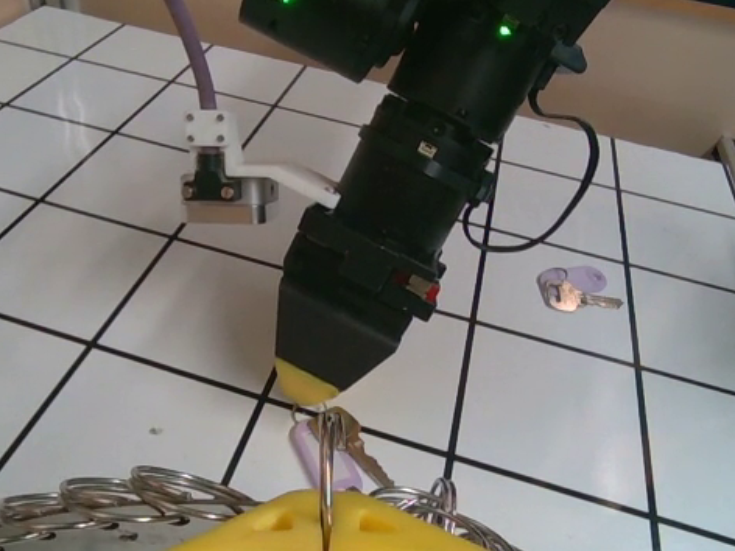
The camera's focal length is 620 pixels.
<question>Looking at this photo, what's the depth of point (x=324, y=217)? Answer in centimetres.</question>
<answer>24.7 centimetres</answer>
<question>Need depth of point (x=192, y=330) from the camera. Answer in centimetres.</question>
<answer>34.3 centimetres</answer>
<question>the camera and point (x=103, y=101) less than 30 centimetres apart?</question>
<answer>no</answer>
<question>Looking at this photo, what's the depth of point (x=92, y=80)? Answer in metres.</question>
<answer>0.538 metres</answer>
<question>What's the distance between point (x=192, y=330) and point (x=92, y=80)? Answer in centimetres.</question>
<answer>31.9 centimetres</answer>
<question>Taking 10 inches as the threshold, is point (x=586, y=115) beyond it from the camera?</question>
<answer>yes</answer>
